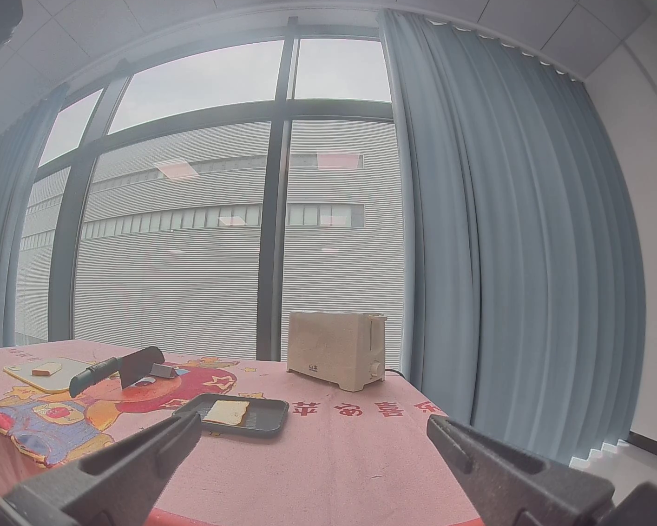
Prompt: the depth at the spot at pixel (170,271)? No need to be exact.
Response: 107 cm

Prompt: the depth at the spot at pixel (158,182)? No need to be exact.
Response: 114 cm

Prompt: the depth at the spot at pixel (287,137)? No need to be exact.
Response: 116 cm

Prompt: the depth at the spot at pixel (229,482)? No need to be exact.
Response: 17 cm

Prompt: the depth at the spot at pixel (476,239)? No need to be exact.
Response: 92 cm

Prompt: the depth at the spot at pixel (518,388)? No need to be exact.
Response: 83 cm

